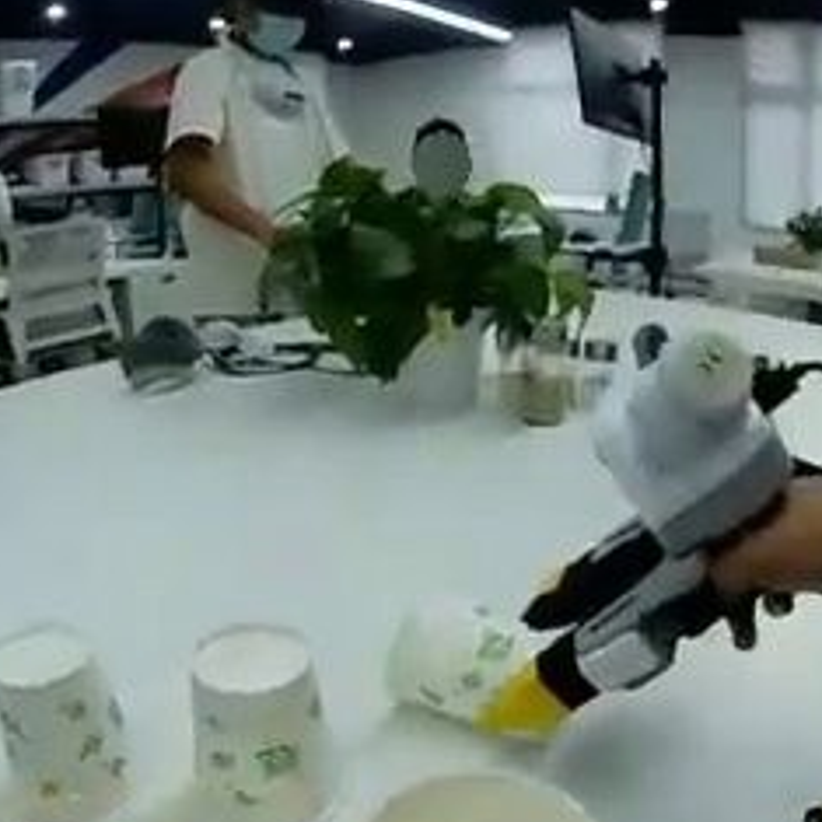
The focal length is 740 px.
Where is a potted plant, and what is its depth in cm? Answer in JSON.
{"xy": [404, 274], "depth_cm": 78.2}
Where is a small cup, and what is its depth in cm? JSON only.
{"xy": [61, 718], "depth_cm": 29.3}
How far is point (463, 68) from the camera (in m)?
5.86
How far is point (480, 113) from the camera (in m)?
5.87
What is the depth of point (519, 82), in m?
5.59
